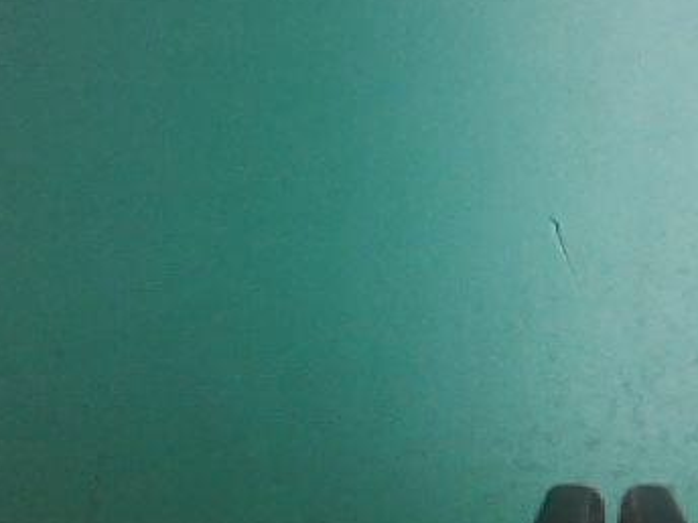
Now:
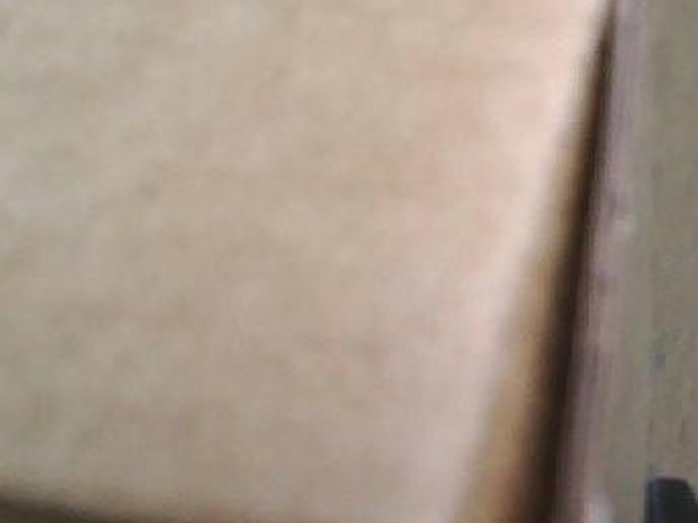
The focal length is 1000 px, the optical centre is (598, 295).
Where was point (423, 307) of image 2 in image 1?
out of view
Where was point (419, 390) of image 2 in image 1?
out of view
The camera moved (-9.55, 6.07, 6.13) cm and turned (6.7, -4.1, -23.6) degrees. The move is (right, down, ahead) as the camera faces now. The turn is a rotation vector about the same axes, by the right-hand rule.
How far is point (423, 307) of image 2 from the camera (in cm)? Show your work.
Same point in image 1: out of view, so can't triangulate
Depth ≈ 7.3 cm
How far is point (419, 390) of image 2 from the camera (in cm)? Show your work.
Same point in image 1: out of view, so can't triangulate
Depth ≈ 7.1 cm
